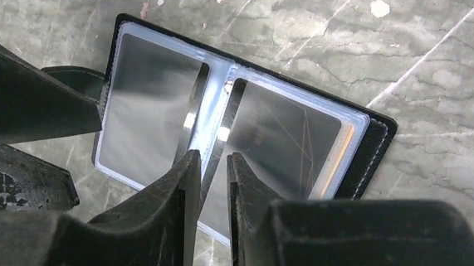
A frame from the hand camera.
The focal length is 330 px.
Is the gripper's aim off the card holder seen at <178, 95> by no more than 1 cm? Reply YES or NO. NO
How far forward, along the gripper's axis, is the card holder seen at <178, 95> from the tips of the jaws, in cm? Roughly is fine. about 4 cm
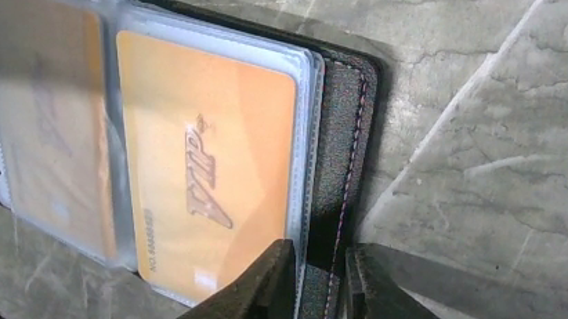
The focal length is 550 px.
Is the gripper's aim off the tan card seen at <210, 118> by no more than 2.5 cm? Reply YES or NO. NO
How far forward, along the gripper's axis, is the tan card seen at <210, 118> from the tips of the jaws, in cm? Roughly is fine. about 2 cm
